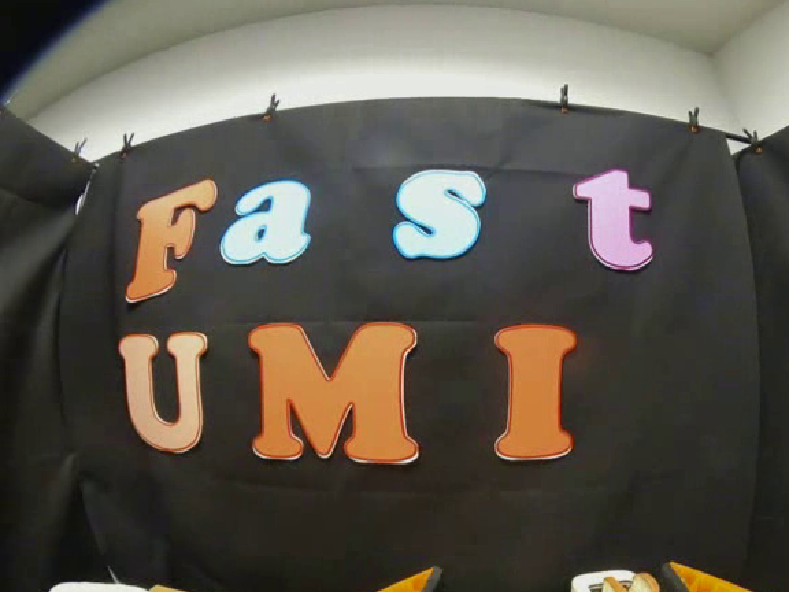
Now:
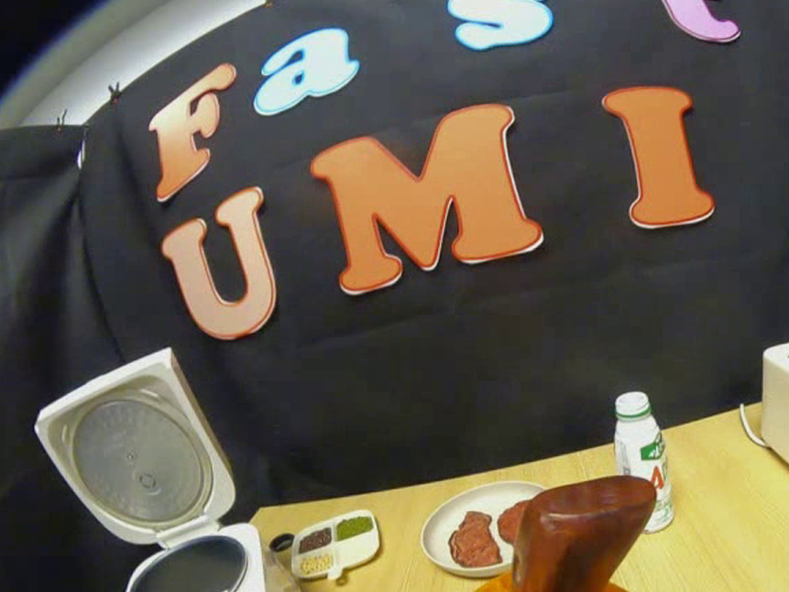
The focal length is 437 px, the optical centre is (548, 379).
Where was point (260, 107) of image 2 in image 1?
[225, 251]
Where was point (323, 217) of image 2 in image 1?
[250, 384]
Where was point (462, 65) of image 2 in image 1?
[390, 270]
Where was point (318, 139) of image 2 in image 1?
[261, 307]
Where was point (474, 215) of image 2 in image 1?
[366, 424]
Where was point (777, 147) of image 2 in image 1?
[647, 384]
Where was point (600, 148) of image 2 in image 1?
[484, 381]
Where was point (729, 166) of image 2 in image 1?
[595, 408]
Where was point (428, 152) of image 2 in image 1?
[341, 357]
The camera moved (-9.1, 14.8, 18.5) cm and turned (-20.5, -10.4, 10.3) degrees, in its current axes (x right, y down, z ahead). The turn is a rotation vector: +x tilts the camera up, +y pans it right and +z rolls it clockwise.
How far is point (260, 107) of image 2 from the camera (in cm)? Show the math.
In image 1: (225, 251)
Lens distortion: too large to triangulate
Depth by eye ≈ 54.9 cm
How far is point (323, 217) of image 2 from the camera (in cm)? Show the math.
In image 1: (250, 384)
Lens distortion: too large to triangulate
Depth by eye ≈ 65.5 cm
